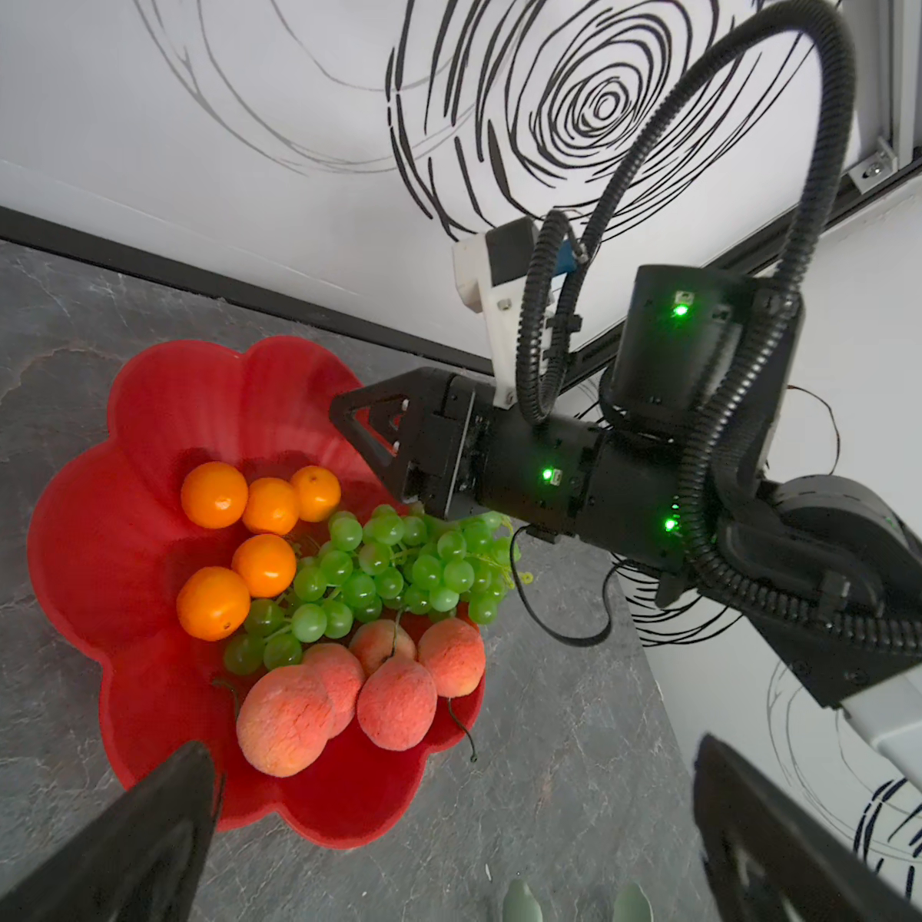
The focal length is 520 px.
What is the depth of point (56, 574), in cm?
19.1
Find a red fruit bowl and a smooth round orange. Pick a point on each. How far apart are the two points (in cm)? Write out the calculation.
Red fruit bowl: at (202, 401), depth ≈ 27.6 cm
Smooth round orange: at (212, 603), depth ≈ 24.6 cm
Difference across the image ≈ 9.6 cm
Depth difference = 27.6 − 24.6 = 3.0 cm
Distance = √(difference across the image² + depth difference²) = √(9.6² + 3.0²) = 10.1 cm
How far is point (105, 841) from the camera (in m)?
0.069
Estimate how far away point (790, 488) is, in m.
0.221
